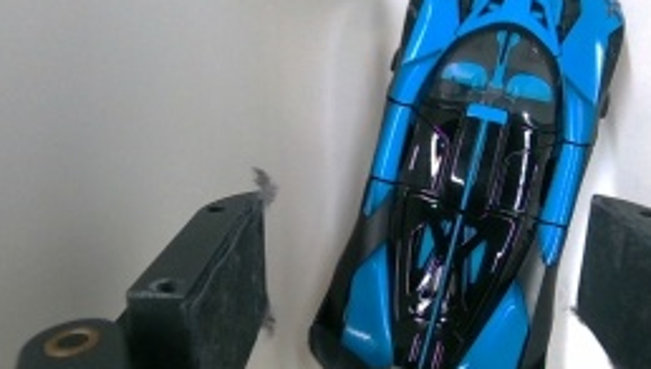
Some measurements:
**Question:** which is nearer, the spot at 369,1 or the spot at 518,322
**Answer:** The spot at 518,322.

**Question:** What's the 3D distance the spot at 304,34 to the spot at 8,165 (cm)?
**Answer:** 13.2 centimeters.

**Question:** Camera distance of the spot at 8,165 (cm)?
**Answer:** 23.3 centimeters.

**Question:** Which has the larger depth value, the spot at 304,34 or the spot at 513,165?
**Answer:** The spot at 304,34.

